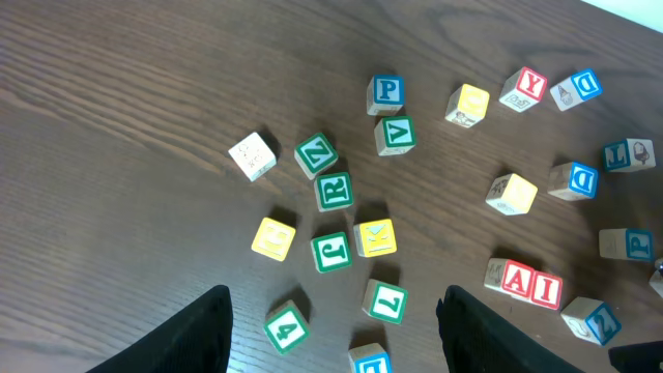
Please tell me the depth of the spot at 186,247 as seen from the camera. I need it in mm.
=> Depth: 307 millimeters.
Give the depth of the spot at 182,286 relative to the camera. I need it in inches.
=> The depth is 11.8 inches.
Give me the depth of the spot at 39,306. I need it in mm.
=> 284 millimeters.
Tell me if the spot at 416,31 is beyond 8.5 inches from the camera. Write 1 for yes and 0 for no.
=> 1
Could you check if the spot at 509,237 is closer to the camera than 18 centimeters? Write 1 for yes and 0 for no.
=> 0
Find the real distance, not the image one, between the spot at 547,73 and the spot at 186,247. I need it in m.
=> Estimated: 0.434 meters.
